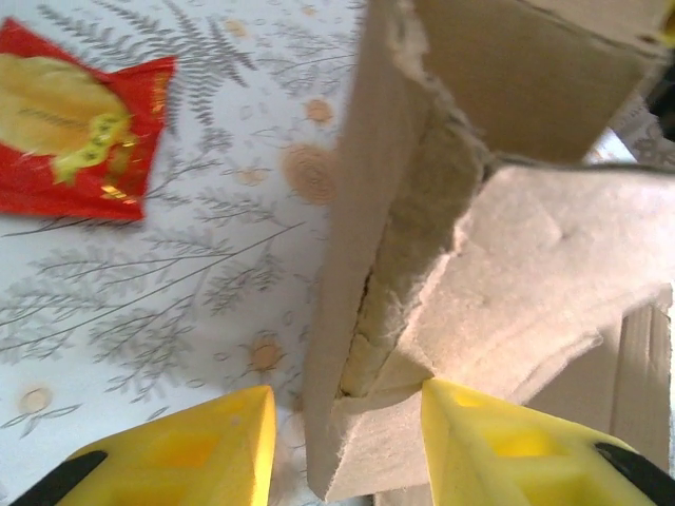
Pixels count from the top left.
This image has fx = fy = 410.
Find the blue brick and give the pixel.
Not in frame

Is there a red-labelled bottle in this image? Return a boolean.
False

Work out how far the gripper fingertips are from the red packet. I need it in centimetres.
16.7

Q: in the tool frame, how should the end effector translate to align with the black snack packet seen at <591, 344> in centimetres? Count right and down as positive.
Black snack packet not visible

